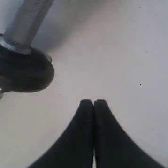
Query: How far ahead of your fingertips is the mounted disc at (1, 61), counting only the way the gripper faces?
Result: Approximately 6.8 centimeters
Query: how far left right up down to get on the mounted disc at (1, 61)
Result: 7.1 centimeters left; 0.3 centimeters up
